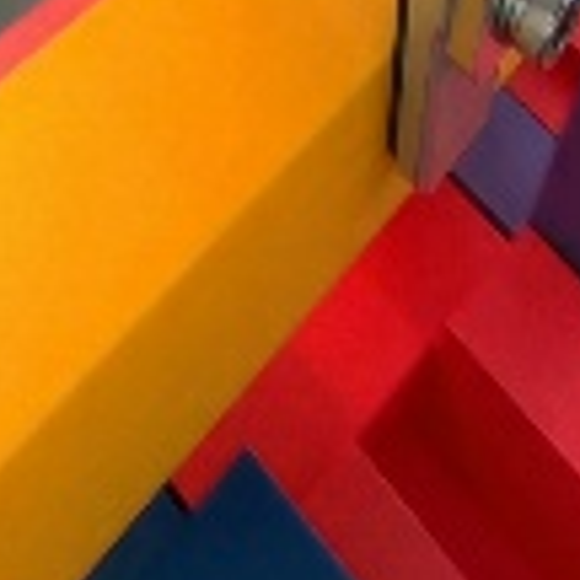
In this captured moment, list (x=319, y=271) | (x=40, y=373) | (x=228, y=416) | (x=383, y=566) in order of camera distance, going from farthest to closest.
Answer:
(x=228, y=416) > (x=383, y=566) > (x=319, y=271) > (x=40, y=373)

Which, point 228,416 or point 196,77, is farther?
point 228,416

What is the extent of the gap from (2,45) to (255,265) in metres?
0.15

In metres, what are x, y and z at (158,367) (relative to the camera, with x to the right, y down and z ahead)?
(-0.017, 0.007, 0.109)

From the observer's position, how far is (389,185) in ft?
0.46

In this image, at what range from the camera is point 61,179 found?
107mm

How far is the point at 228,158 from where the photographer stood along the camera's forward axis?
11.0 centimetres

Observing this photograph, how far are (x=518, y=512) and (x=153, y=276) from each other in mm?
155

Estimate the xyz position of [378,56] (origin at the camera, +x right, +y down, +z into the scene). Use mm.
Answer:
(13, -25, 118)

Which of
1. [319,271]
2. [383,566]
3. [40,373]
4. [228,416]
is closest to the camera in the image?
[40,373]

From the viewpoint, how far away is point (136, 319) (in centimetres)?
9.9

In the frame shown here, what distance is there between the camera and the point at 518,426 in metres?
0.21

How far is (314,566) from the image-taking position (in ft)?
0.43

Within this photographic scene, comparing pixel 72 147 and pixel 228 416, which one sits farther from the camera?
pixel 228 416

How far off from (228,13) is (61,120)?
2.7 cm

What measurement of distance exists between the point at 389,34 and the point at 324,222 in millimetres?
23

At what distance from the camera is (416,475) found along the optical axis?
0.24m

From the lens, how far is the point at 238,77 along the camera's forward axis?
4.57 inches

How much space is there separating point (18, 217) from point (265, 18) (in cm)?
4.1

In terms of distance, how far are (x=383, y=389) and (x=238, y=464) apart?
0.09 meters

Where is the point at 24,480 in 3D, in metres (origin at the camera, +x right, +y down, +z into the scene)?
(-0.030, 0.016, 0.096)

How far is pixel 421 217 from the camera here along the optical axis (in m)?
0.24

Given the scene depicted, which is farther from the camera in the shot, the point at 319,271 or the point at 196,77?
the point at 319,271
